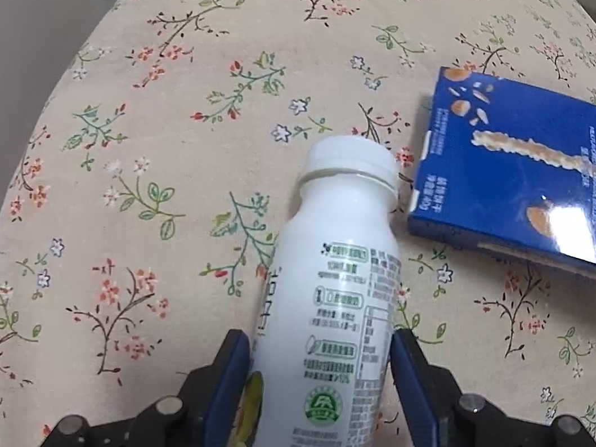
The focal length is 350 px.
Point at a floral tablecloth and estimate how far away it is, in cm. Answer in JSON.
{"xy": [198, 134], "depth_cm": 15.4}
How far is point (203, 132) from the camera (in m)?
0.155
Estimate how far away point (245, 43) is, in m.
0.163
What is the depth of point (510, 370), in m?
0.152
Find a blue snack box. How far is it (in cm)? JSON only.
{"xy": [558, 191], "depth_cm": 12.5}
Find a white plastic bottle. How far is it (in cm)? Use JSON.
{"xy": [327, 326], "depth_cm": 9.9}
